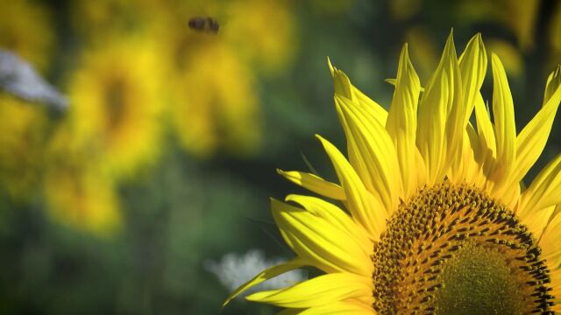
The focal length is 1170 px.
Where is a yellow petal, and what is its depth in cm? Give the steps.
Pixel: (405, 121)
Opposite edges: (403, 45), (405, 196)
Span in pixels = sqrt((405 - 403)**2 + (196 - 45)**2) = 151 px
Actual span ~ 7.0 cm
Distance = focal length * actual span / span in pixels = 1170 * 7.0 / 151 = 54.2 cm
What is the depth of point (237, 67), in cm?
58.2
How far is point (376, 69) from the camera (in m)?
0.594
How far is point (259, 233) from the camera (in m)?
0.571
